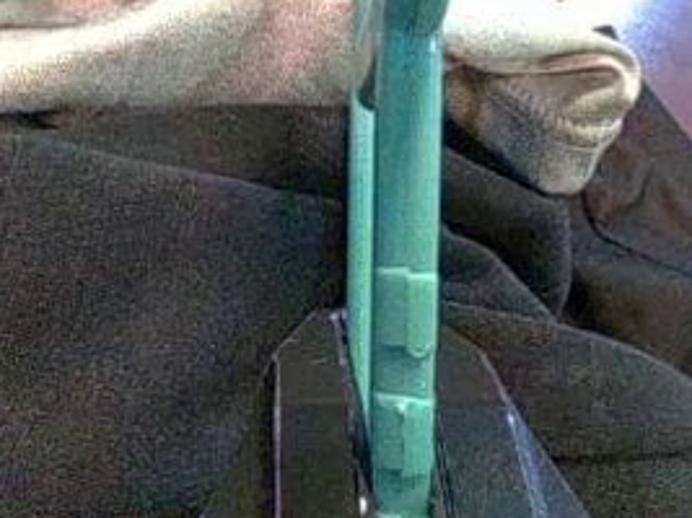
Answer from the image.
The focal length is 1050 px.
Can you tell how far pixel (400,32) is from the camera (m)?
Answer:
~0.071m
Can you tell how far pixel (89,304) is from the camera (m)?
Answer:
~0.140m
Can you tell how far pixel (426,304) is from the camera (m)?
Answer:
~0.080m
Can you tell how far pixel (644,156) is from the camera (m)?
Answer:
~0.292m
